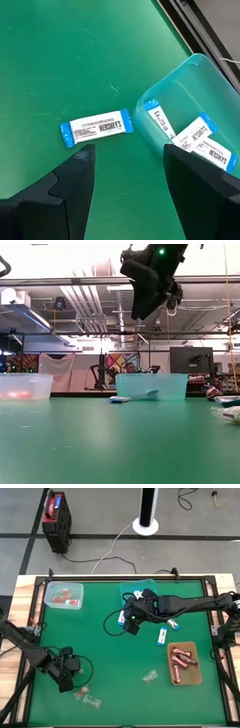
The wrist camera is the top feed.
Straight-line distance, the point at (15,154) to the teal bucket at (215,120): 29 cm.
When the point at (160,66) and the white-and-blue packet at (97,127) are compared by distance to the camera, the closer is the white-and-blue packet at (97,127).
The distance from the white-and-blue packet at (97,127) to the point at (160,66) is 15 cm.
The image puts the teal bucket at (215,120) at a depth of 34 cm.
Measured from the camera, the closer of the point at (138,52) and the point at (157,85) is the point at (157,85).
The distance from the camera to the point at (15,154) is 26 cm.
